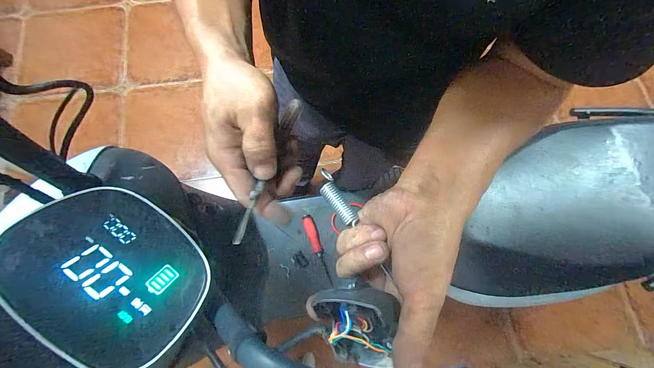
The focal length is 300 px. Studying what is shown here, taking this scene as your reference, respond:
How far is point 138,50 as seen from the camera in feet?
4.688

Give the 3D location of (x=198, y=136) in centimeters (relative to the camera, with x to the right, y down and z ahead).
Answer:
(-57.2, -20.9, 131.4)

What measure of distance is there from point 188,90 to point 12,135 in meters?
1.229

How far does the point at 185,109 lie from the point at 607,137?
1418 mm

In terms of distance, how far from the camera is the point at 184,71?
4.530 feet

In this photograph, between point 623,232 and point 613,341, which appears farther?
point 613,341

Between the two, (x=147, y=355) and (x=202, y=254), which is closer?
(x=147, y=355)

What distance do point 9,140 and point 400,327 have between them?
0.346 metres

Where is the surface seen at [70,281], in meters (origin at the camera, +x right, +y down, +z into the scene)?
(-0.197, 0.075, 0.226)

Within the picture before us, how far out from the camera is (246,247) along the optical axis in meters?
0.814

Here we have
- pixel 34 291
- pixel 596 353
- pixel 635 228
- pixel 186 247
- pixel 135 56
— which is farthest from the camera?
pixel 135 56

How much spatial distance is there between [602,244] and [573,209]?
72 millimetres

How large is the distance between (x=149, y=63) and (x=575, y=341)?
2.152 metres

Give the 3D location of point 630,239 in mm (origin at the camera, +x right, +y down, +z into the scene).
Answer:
(520, 96, 506)

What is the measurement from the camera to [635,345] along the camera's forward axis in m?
1.085

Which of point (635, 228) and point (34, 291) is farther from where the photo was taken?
point (635, 228)

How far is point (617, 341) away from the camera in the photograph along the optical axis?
1.094 metres

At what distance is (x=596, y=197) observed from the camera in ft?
1.705

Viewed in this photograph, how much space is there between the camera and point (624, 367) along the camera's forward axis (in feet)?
3.181

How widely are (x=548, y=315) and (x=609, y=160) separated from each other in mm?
962

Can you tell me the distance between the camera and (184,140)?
1.279 metres

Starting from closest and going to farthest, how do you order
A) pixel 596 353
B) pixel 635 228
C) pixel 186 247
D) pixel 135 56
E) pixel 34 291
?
1. pixel 34 291
2. pixel 186 247
3. pixel 635 228
4. pixel 596 353
5. pixel 135 56

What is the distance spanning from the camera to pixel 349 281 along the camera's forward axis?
0.665ft
